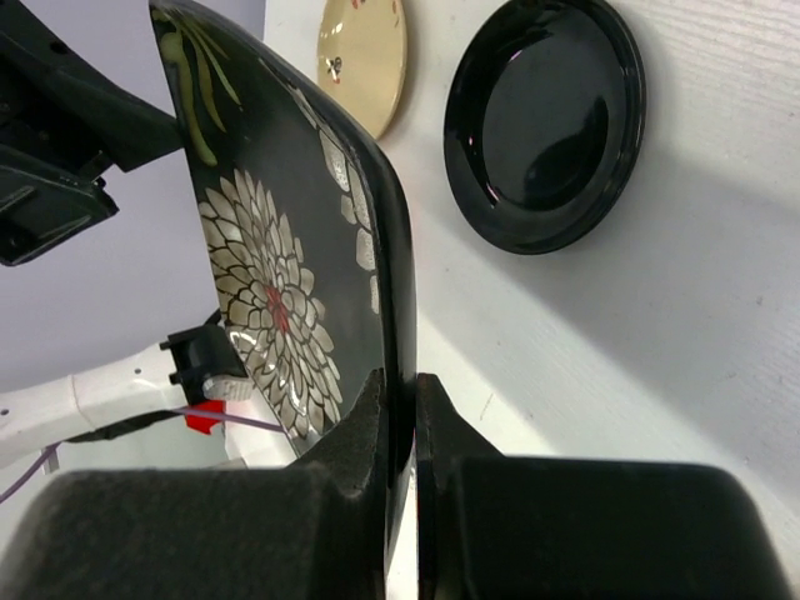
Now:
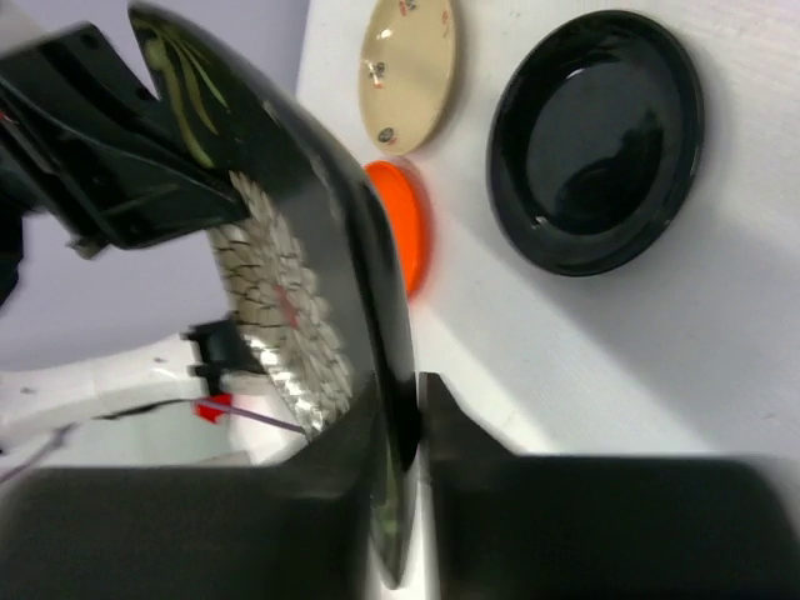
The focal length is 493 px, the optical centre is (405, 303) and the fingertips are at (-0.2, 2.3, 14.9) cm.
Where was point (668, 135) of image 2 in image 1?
[612, 106]
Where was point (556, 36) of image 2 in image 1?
[497, 18]
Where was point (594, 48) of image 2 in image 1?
[532, 25]
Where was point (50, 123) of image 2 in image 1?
out of view
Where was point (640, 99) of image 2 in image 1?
[583, 72]
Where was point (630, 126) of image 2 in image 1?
[576, 100]
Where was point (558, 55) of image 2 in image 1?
[501, 36]
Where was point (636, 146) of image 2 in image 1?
[584, 120]
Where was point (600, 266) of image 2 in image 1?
[557, 242]
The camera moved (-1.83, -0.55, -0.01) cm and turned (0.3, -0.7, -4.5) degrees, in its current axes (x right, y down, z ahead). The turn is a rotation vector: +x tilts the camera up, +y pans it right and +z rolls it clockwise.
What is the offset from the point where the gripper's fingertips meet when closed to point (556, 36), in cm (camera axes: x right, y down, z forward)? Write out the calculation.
Same point in image 1: (497, 18)
Lens distortion: small
Without the rotation = (497, 18) rotated by (-0.3, 0.7, 4.5) degrees = (525, 29)
Disparity in x = 525 - 556 = -31 px
Pixels from centre = 525 - 405 = 120 px
Depth = (focal length * move right - pixels from centre * move ahead) / disparity = (493 * (-1.83) - 120 * (-0.01)) / (-31) = (-902.19 - (-1.2)) / (-31) = -900.99 / (-31) = 29.1 cm
Right of the camera ~ 9.0 cm
Down from the camera ~ -15.9 cm
Offset = (right, down, depth) - fingertips = (9.0, -15.9, 29.1) - (-0.2, 2.3, 14.9) = (9.2, -18.2, 14.2) cm
Is that point where the fingertips would close? no
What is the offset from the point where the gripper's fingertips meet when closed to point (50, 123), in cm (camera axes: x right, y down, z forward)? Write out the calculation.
Same point in image 1: out of view, so can't triangulate
Estimated depth ~ 22.7 cm
Right of the camera ~ -16.6 cm
Down from the camera ~ -8.4 cm
Offset = (right, down, depth) - fingertips = (-16.6, -8.4, 22.7) - (-0.2, 2.3, 14.9) = (-16.4, -10.7, 7.8) cm
Is that point where the fingertips would close? no
